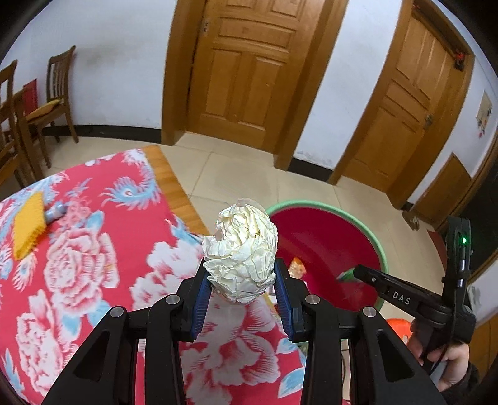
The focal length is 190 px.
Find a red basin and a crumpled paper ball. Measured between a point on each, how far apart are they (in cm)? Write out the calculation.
Red basin: pixel (326, 249), depth ≈ 39.6 cm
Crumpled paper ball: pixel (241, 249), depth ≈ 9.7 cm
Offset in the image plane ≈ 19.4 cm
Depth offset = 39.6 − 9.7 = 29.9 cm
Straight-line distance = √(offset in the image plane² + depth offset²) = √(19.4² + 29.9²) = 35.6 cm
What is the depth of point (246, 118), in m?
1.372
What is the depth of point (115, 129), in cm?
121.4
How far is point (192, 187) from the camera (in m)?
1.081
